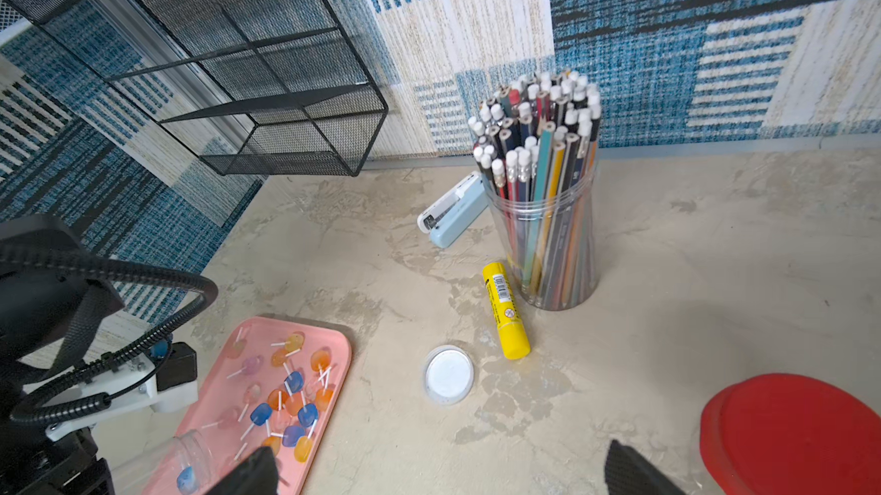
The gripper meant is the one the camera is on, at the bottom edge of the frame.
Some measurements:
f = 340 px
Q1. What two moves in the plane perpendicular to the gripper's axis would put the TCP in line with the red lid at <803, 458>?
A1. 16.9 cm to the right and 5.4 cm down

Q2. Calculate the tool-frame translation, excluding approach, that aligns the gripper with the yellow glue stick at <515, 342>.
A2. 6.6 cm to the right and 10.7 cm down

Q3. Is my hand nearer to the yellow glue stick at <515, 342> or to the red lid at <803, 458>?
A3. the red lid

